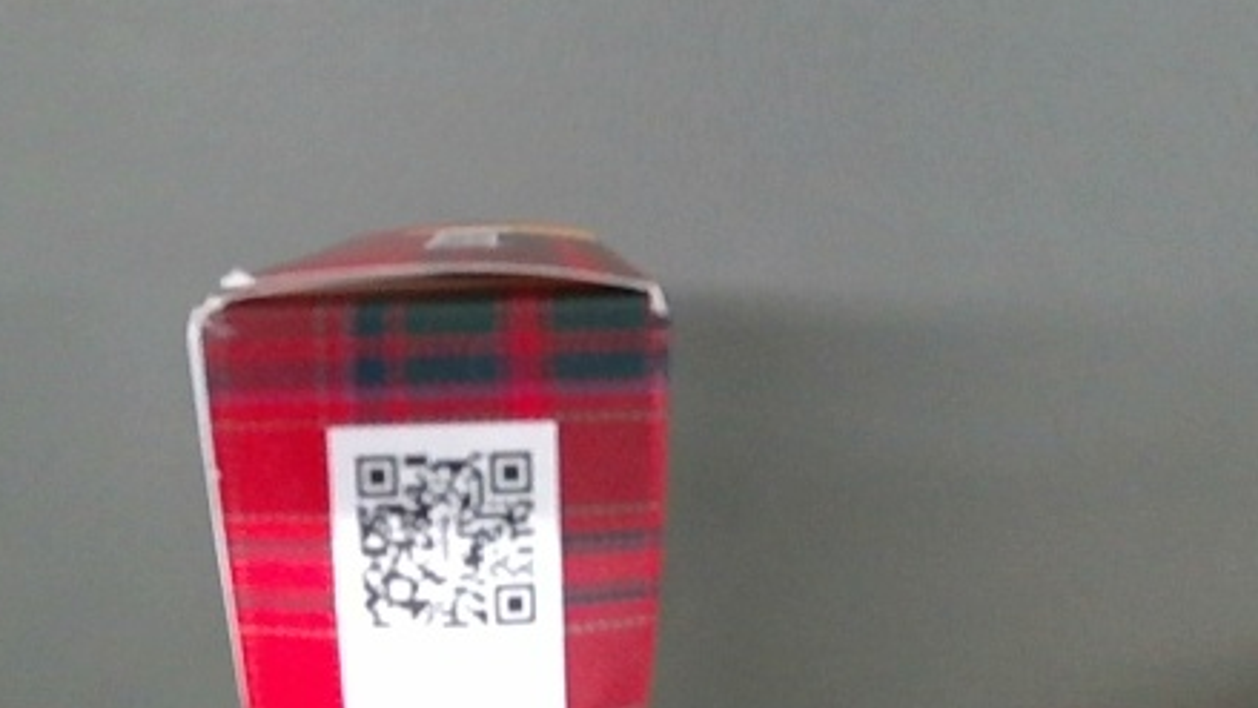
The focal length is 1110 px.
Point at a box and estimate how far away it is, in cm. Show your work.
Pixel: (431, 405)
Edge pixels: (239, 677), (651, 670)
Size in pixels = √((651 − 239)² + (677 − 670)²) = 412 px
Physical size ≈ 4.2 cm
Depth = focal length × physical size / size in pixels = 1110 × 4.2 / 412 = 11.3 cm
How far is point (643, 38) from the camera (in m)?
0.35
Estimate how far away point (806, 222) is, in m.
0.38
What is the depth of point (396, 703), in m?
0.11
